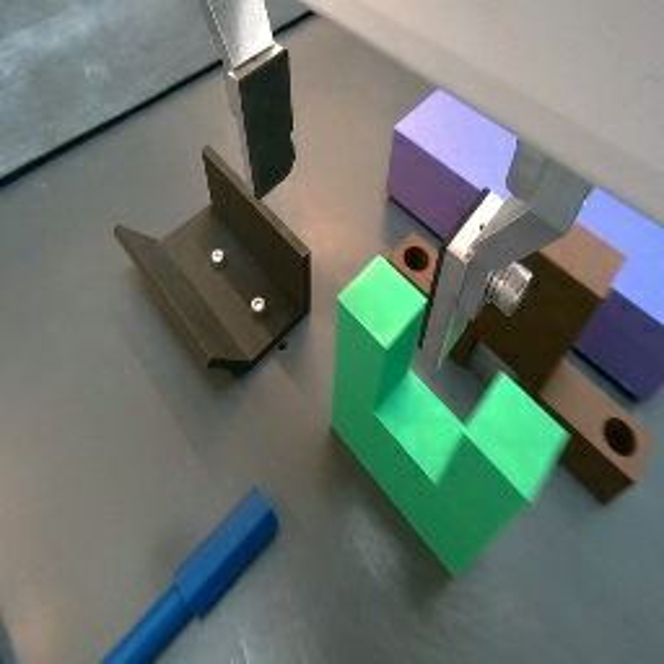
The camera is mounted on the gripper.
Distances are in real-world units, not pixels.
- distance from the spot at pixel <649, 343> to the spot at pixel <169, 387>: 0.312 meters
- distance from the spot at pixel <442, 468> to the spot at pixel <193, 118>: 0.361 meters
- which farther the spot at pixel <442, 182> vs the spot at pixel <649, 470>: the spot at pixel <442, 182>
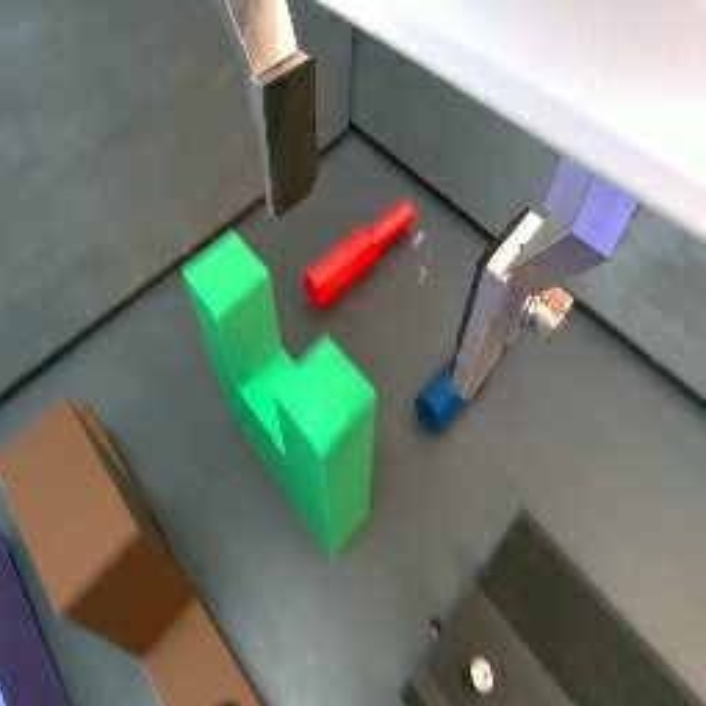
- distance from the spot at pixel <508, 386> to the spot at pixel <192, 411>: 0.211 meters
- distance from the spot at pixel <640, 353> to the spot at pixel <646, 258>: 0.048 meters
